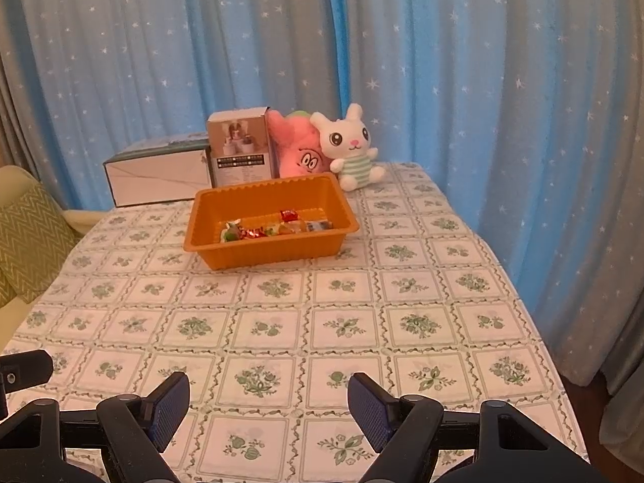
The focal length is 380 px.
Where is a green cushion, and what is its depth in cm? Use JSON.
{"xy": [27, 237], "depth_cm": 123.9}
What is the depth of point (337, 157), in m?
0.79
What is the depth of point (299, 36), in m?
0.81
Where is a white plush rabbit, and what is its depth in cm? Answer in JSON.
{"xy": [344, 139], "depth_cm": 75.5}
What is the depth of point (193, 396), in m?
0.42
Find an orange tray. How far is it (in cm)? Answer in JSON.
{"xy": [315, 196], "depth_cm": 72.8}
